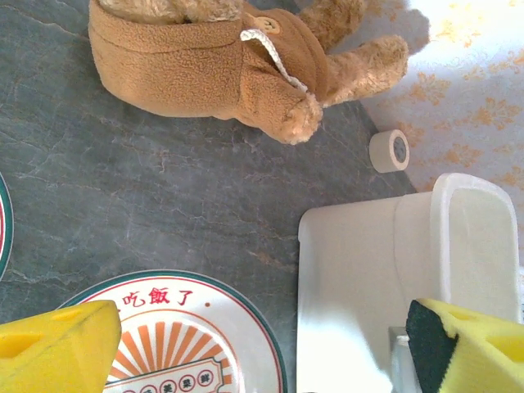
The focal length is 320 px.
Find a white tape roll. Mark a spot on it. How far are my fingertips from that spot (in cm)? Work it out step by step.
Where the fingertips would meet: at (262, 316), depth ≈ 9.4 cm
White tape roll: at (388, 146), depth ≈ 49.9 cm
Forward = object depth - fingertip depth = 49.9 - 9.4 = 40.5 cm
Right of the fingertips ≈ 20.1 cm
Down from the fingertips ≈ -11.3 cm
Distance = √(forward² + right² + down²) = √(40.5² + 20.1² + (-11.3)²) = 46.6 cm
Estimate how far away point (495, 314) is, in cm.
39.5
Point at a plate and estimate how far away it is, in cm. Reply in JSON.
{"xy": [195, 337], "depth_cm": 29.8}
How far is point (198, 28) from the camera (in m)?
0.218
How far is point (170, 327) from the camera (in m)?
0.283
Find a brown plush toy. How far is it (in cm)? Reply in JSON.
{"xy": [223, 59], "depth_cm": 23.6}
